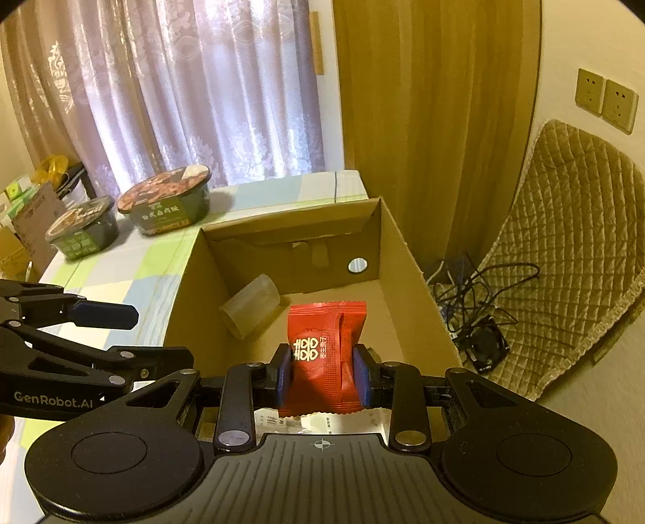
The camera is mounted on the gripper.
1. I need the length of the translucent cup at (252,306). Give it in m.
Probably 0.080 m.
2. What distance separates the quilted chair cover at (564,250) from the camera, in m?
It's about 0.469 m away.
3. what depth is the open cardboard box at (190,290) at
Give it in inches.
Roughly 11.0 in.
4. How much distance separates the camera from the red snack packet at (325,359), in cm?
It's 14.0 cm away.
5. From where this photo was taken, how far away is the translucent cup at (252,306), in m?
0.358 m or so.
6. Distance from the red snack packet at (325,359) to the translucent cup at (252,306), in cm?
My estimate is 23.3 cm.
